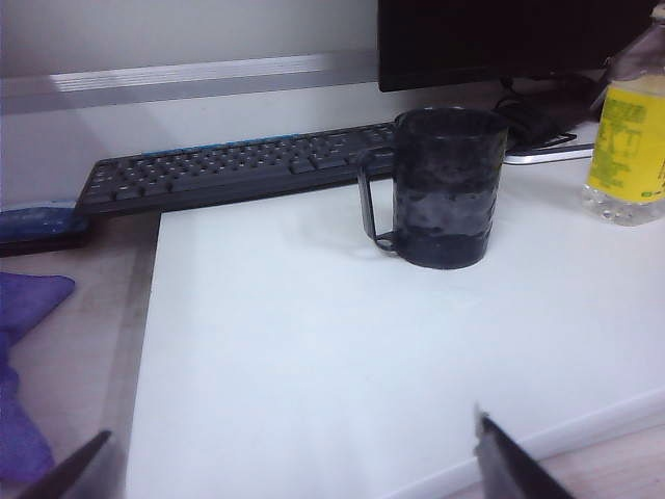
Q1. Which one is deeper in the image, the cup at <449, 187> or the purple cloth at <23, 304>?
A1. Farther: the purple cloth

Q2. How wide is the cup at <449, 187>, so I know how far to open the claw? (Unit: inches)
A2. About 3.8 inches, judging by the image.

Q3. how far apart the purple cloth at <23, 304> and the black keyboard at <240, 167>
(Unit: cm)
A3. About 22.2 centimetres.

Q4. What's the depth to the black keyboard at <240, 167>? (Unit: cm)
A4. Approximately 47.6 centimetres.

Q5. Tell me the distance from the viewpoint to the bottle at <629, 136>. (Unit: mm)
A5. About 363 millimetres from the camera.

